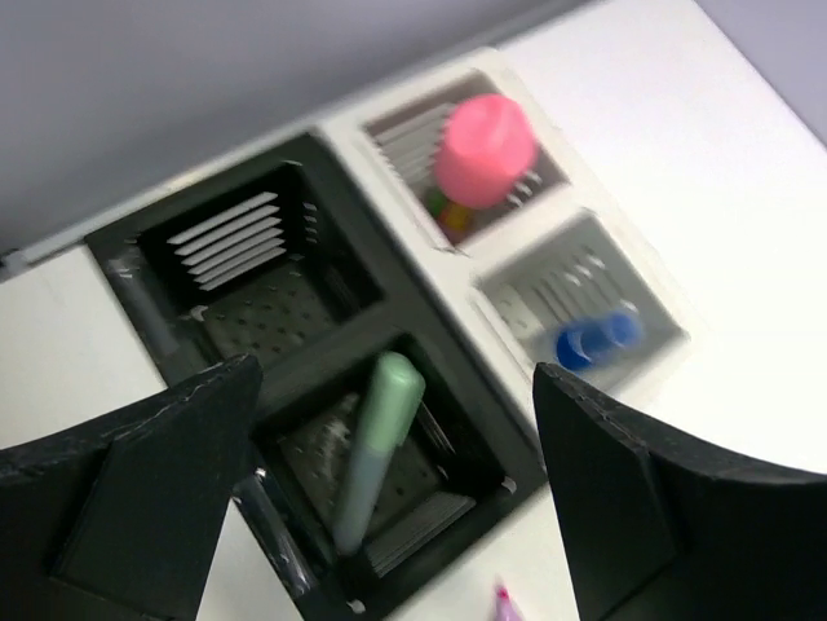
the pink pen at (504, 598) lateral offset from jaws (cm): right by 6.2
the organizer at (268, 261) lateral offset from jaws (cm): left by 8.1
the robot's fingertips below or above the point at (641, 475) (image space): above
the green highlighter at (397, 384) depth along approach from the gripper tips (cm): 3.3
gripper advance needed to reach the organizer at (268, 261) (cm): 13.3
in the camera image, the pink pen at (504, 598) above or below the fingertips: below
